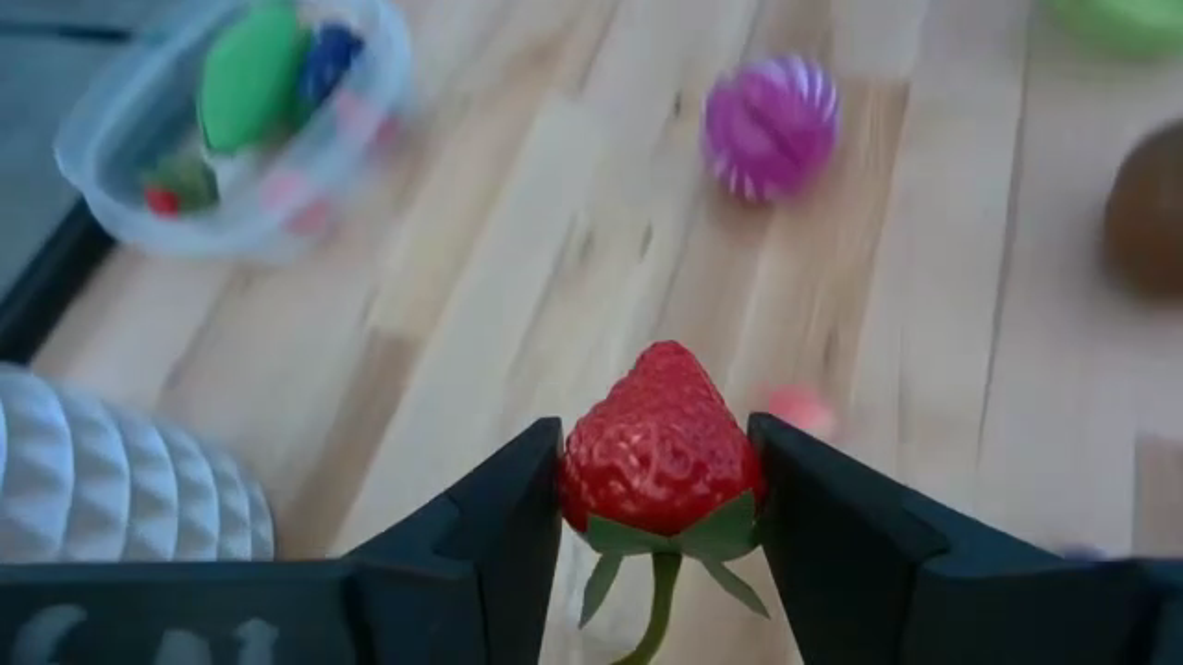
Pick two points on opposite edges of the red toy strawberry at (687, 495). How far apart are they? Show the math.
Physical size ≈ 3.0 cm
Edge pixels: (567, 516), (764, 483)
Size in the image = √((764 - 567)² + (516 - 483)²) = 200 px
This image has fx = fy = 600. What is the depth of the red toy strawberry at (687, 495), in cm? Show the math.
Distance = focal length · physical size / size in the image = 600 · 3.0 / 200 = 9.0 cm
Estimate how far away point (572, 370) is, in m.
0.248
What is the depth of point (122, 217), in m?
0.283
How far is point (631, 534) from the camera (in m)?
0.085
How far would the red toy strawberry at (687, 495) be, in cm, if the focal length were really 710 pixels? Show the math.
Distance = focal length · physical size / size in the image = 710 · 3.0 / 200 = 10.7 cm
